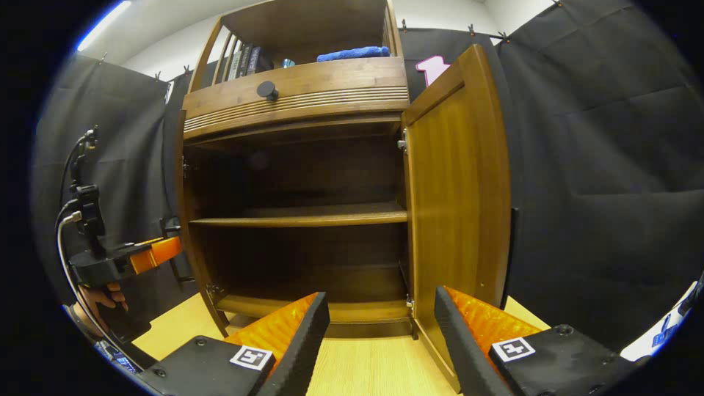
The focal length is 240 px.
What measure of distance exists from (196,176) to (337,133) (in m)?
0.413

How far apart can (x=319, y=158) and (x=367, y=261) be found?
455 mm

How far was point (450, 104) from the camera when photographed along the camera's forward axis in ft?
0.719

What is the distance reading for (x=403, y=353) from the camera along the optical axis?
437 millimetres

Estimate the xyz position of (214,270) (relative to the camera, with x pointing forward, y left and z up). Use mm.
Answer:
(580, 410, -244)

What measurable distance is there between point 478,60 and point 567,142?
0.867 meters

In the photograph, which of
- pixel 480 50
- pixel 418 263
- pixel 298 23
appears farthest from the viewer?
pixel 298 23

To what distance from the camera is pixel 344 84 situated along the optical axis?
17.04 inches

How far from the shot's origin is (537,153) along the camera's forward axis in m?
0.778

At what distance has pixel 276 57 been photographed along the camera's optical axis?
78.7 centimetres

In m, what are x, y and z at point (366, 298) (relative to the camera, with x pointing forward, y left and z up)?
(0.597, -0.036, -0.318)

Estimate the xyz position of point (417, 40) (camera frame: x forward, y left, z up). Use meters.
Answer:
(0.901, -0.308, 0.902)

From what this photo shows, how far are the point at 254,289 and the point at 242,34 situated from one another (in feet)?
3.441

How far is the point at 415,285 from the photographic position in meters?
0.441

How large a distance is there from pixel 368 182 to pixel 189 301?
0.880 metres

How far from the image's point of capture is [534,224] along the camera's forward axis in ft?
2.697

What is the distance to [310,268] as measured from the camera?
2.790 ft

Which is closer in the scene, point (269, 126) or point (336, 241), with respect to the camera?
point (269, 126)

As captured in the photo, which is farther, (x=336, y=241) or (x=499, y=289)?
(x=336, y=241)

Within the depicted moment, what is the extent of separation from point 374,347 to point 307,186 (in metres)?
0.616

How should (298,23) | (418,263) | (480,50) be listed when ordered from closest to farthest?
(480,50) < (418,263) < (298,23)

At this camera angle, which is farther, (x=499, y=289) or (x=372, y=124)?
(x=372, y=124)

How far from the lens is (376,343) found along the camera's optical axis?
493 mm
